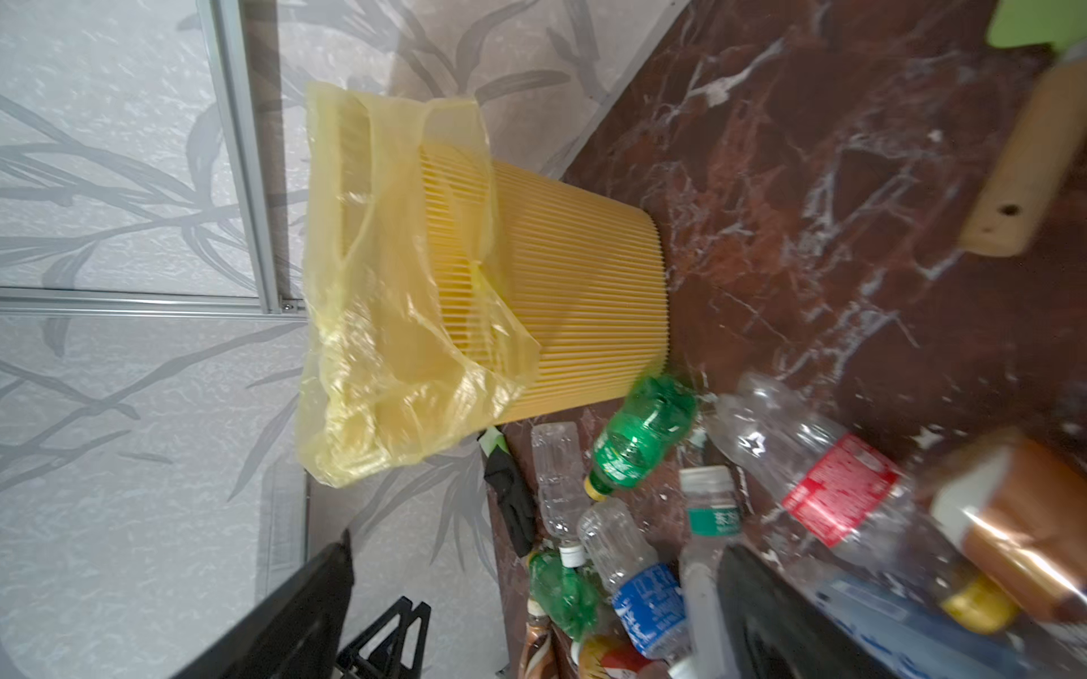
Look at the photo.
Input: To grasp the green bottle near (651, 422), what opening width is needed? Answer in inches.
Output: 2.3 in
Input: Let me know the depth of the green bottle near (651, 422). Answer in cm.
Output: 34.0 cm
